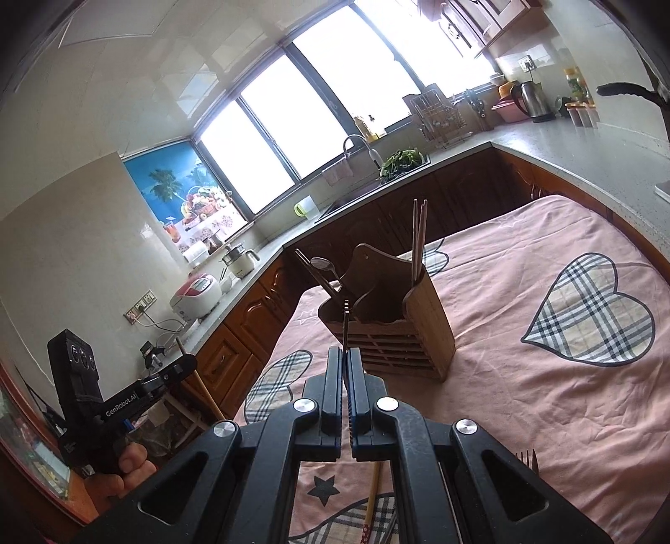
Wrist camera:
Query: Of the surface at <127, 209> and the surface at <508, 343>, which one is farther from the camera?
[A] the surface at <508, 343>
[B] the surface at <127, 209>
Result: B
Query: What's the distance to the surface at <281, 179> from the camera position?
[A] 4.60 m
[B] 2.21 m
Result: B
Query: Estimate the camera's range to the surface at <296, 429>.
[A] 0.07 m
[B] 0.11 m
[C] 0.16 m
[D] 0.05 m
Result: A
